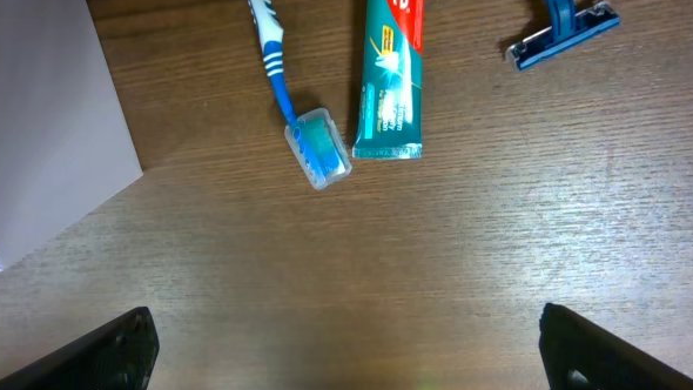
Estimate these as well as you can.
Find the depth of the surface at (173,357). (Unit: cm) Roughly is fine. Format: JSON
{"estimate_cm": 28}
How far from the surface at (217,35) is the surface at (64,222), in cm? Roughly is fine. Format: JSON
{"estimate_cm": 11}
Where along the depth axis is the surface at (134,138), counting from the camera, in cm? Roughly is fine. Format: JSON
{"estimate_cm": 21}
Estimate the distance between the camera and the surface at (64,222). (Unit: cm) Roughly is fine. Format: JSON
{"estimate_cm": 16}
distance the surface at (173,357) and the surface at (14,100)
(Unit: cm) Roughly is fine. Format: JSON
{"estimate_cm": 21}
i need the depth for the surface at (217,35)
(Unit: cm) Roughly is fine. Format: JSON
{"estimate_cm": 18}
From this vantage point, how far off is the surface at (14,100), in cm? Roughly is fine. Format: JSON
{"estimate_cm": 14}
